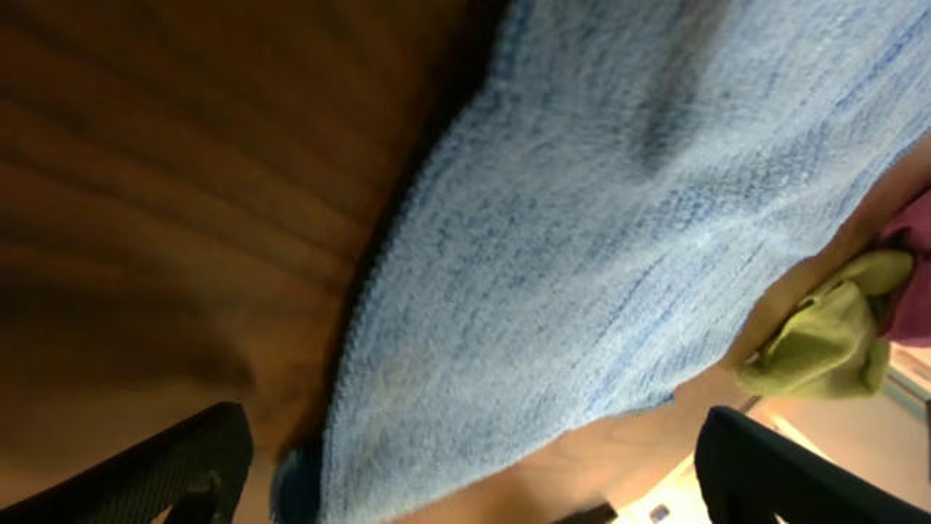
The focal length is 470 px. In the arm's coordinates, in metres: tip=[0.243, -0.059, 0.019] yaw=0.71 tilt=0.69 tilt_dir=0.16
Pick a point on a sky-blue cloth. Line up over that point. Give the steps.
Sky-blue cloth: at (680, 131)
Going straight down, the gripper lands at: (391, 327)
Offset right in the image ≈ 0.084 m
Offset up in the image ≈ 0.028 m
Image right, in the arm's axes = (cos(yaw), sin(yaw)) = (cos(0.71), sin(0.71)) = (0.758, 0.652)
Image up, in the arm's axes = (-sin(yaw), cos(yaw)) = (-0.652, 0.758)
Move = offset right · image right + offset up · image up = 0.084 · (0.758, 0.652) + 0.028 · (-0.652, 0.758) = (0.045, 0.076) m
Goal = tip + move = (0.243, -0.059) + (0.045, 0.076) = (0.288, 0.017) m
Length of the move = √(0.045² + 0.076²) = 0.088 m
Lined up before the move (within 0.02 m)? 0.088 ≥ 0.02, so no
